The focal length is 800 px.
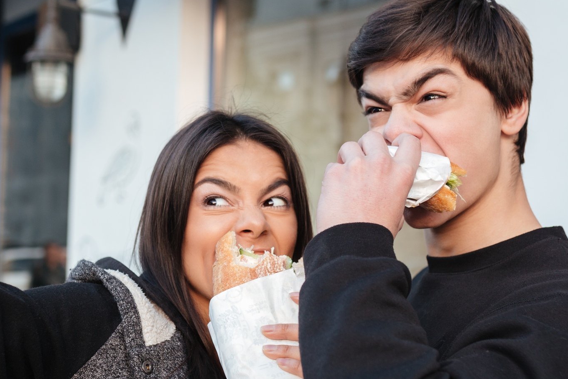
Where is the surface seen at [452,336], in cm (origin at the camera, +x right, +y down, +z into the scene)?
(29, 26, 142)

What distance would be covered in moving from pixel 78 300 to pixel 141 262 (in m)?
0.33

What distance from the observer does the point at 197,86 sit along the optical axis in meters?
4.26

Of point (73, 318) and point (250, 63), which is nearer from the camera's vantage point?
point (73, 318)

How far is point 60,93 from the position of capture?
4.73 m

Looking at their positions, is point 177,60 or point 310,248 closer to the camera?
point 310,248

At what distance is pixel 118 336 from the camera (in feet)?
4.96

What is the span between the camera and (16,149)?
641 centimetres

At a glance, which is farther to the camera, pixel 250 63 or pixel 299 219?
pixel 250 63

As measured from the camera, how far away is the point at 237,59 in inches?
172

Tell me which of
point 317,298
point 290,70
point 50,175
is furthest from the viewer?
point 50,175

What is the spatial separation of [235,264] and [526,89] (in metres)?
0.66

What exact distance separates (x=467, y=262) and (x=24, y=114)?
5426 millimetres

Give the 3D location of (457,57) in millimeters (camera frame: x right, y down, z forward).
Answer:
(313, -239, 1479)

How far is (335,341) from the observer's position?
3.53 ft

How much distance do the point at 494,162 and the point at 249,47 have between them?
2.96 metres

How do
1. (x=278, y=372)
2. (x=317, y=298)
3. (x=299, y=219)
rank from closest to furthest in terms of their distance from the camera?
(x=317, y=298)
(x=278, y=372)
(x=299, y=219)

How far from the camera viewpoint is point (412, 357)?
1071 millimetres

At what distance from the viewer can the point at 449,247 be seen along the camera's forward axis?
1.59m

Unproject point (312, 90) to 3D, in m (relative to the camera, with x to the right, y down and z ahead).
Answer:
(0.14, -0.50, 4.05)

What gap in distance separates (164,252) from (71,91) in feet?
13.0

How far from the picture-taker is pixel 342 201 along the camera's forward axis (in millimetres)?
1259

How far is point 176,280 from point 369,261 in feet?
2.27
